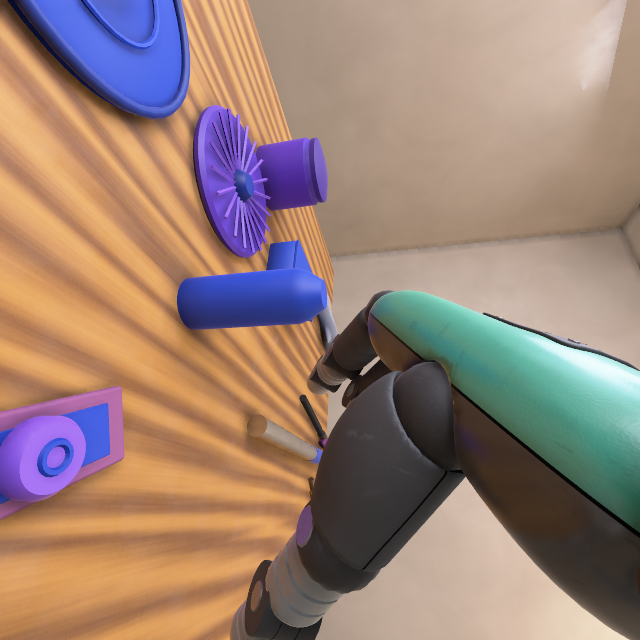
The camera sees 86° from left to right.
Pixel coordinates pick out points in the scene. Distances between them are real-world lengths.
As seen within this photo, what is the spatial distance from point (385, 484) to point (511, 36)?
68.63 inches

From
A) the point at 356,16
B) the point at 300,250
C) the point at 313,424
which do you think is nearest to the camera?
the point at 300,250

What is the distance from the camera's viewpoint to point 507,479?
69mm

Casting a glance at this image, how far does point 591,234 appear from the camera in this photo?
2108mm

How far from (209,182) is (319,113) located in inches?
51.72

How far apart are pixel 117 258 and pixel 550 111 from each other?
1872mm

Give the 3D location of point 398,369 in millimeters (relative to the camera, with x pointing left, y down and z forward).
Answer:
(-27, 17, 120)

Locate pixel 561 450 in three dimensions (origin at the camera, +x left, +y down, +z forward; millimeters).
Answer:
(-44, 24, 62)

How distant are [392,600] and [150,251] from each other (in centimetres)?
180.3

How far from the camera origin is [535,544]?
2.60 inches

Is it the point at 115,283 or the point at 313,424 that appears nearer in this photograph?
the point at 115,283

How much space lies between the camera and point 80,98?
0.309 metres

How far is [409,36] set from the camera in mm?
1285

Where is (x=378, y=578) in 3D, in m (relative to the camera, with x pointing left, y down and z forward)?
(-0.265, 1.173, 1.562)

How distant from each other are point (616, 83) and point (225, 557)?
6.762 feet

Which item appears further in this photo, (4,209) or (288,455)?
(288,455)

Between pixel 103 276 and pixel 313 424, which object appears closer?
pixel 103 276

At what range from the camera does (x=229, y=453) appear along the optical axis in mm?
534

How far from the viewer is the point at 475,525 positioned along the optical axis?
1572 millimetres

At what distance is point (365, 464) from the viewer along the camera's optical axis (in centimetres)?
9.5

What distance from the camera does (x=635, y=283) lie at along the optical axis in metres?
1.913

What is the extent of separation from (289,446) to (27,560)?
49.9 cm

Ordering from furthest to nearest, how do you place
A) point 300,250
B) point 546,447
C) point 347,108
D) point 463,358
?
point 347,108 → point 300,250 → point 463,358 → point 546,447
